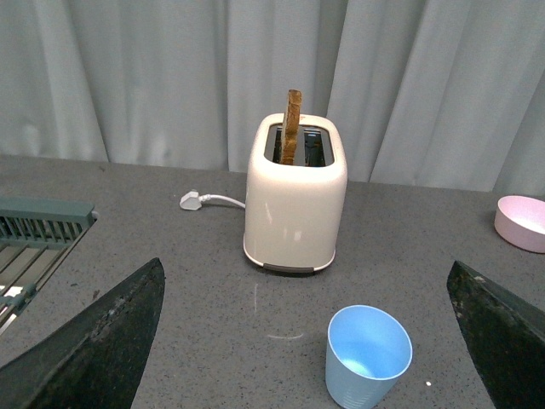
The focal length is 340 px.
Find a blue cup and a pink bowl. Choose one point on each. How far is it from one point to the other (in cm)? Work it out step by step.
Blue cup: pixel (370, 348), depth ≈ 35.7 cm
Pink bowl: pixel (509, 221), depth ≈ 56.4 cm
Difference in the image plane ≈ 32.0 cm
Depth difference = 56.4 - 35.7 = 20.7 cm
Straight-line distance = √(difference in the image plane² + depth difference²) = √(32.0² + 20.7²) = 38.1 cm
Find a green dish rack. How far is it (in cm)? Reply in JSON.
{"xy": [40, 229], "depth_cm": 59.4}
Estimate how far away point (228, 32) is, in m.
0.590
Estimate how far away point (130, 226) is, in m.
0.567
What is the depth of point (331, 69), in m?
0.623
